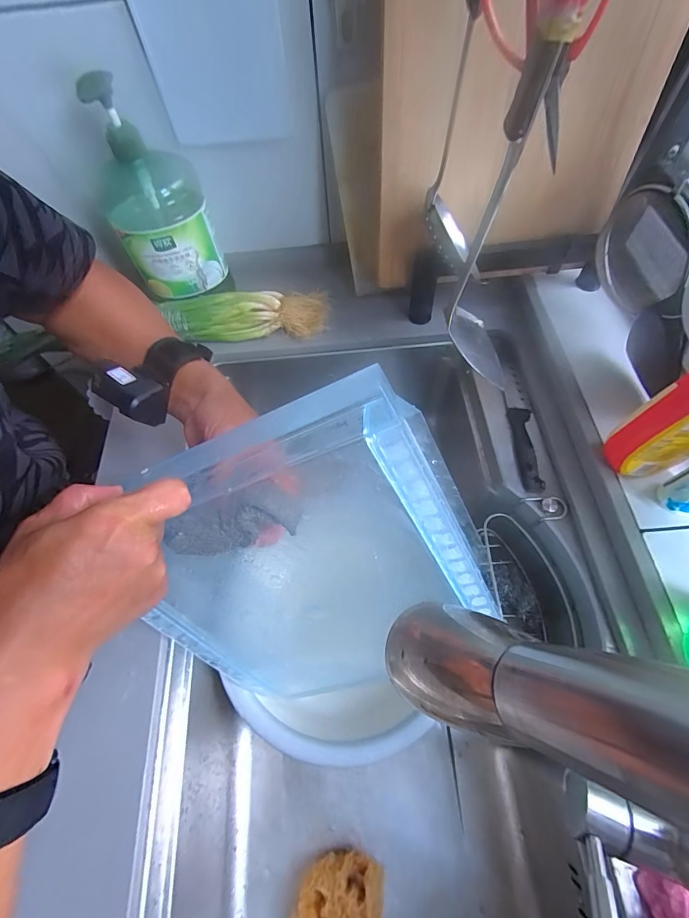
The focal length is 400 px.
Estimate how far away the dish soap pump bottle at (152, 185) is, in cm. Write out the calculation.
Edge pixels: (106, 70), (180, 299)
Physical size ≈ 30.8 cm
Size in the image = √((180 - 106)² + (299 - 70)²) = 241 px
Distance from the camera = focal length · physical size / size in the image = 400 · 30.8 / 241 = 51.1 cm
